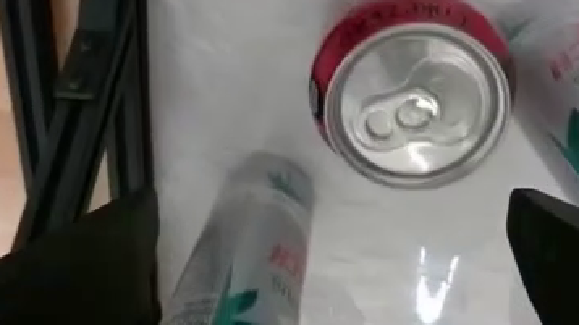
Find a red can and give the pixel. 418,101
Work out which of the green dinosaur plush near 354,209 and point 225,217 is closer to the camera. I can't spot any green dinosaur plush.
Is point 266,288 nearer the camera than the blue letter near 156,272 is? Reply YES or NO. No blue letter in view, so I can't say.
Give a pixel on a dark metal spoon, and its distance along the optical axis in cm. I'd need a view that shows the dark metal spoon, and this one doesn't.
